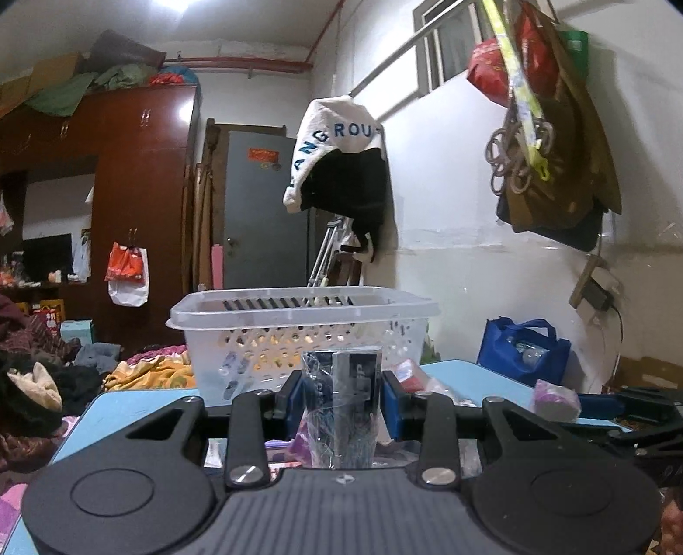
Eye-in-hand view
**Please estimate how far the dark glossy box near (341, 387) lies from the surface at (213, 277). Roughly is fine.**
2.8m

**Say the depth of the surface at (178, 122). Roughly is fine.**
2.1m

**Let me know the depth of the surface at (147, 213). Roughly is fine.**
2.1m

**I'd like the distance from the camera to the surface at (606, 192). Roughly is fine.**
0.4m

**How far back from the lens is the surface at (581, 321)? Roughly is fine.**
0.6m

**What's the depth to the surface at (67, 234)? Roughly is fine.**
2.1m

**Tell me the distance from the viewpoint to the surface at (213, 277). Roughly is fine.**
2.7m

